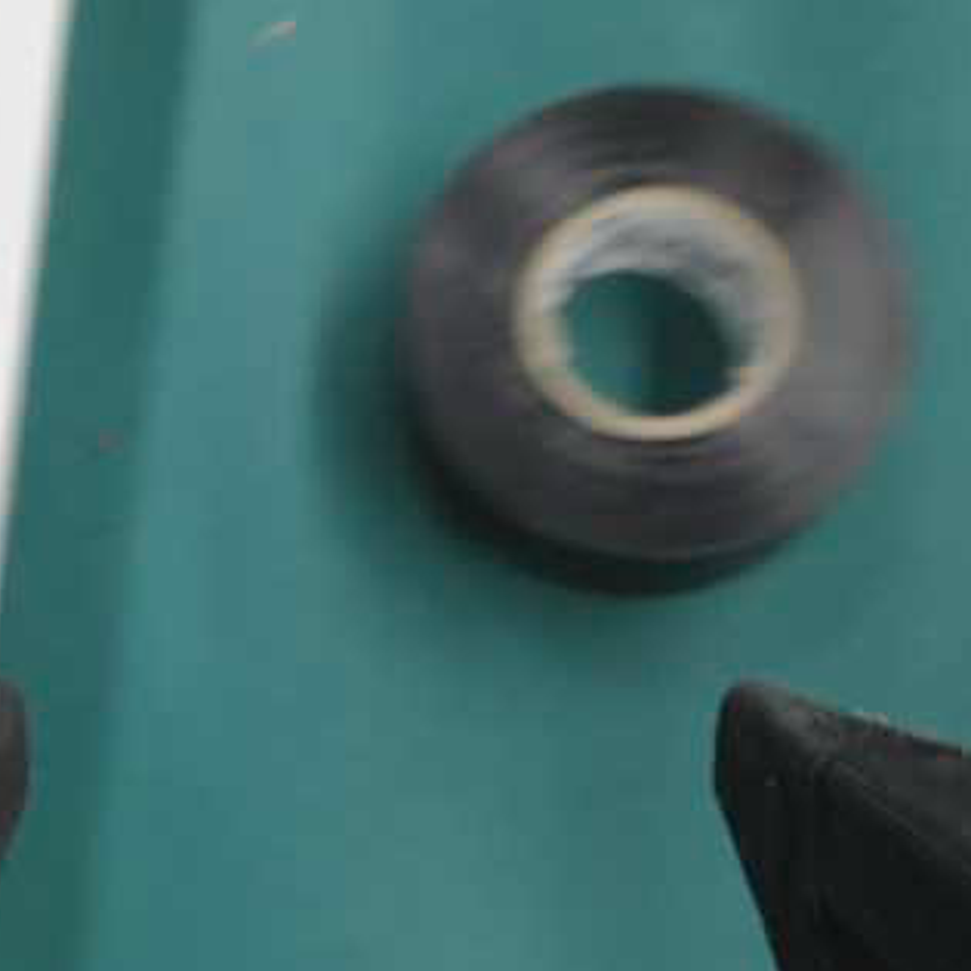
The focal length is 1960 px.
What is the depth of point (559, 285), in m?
0.280
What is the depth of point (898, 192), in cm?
29.4
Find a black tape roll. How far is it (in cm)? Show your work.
Location: (698, 192)
Endpoints: (433, 216), (874, 437)
Apparent span = sqrt((874 - 433)**2 + (437 - 216)**2) = 493 px
Actual span ~ 6.7 cm
Depth = focal length * actual span / apparent span = 1960 * 6.7 / 493 = 26.6 cm
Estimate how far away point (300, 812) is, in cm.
26.7
